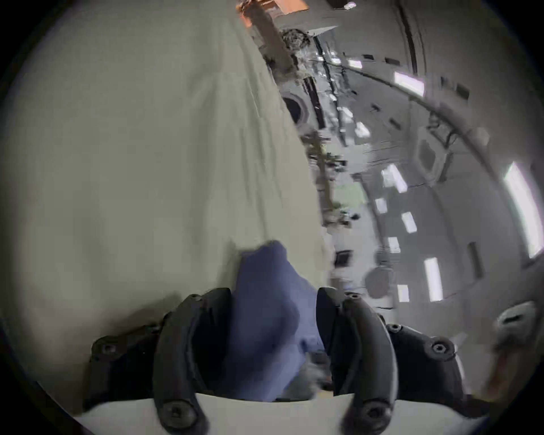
- Where along the depth axis is the spot at pixel <385, 120>, counting from the camera in m? Digits only.
= 6.27
- How far into the scene is the spot at pixel <359, 183>, counting from the camera in m? Digits only.
= 5.59
- Can you tell how far the spot at pixel <346, 155> is from the camera in m? Digits only.
= 6.26
